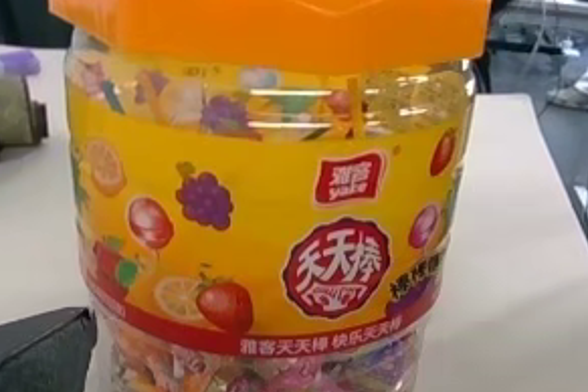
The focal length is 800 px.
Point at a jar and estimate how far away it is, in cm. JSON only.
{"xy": [279, 23], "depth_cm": 18.7}
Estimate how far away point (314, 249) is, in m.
0.216
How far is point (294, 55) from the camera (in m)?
0.190
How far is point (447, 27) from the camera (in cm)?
20.3
